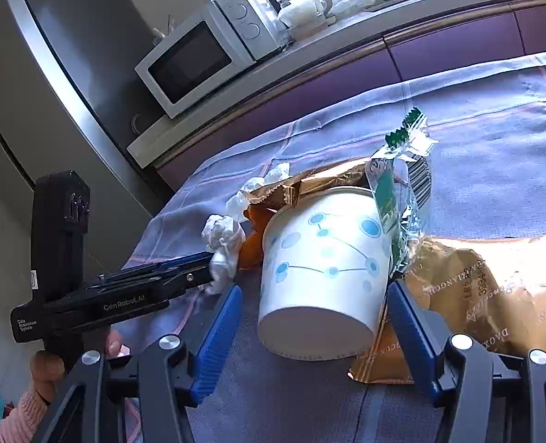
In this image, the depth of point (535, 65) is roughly 16.1 centimeters.
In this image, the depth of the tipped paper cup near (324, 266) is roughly 11.3 centimeters.
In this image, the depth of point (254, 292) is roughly 19.7 centimeters.
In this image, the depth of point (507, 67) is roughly 18.7 centimeters.
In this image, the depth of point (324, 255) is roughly 11.8 centimeters.
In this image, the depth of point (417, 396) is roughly 9.0 centimeters.
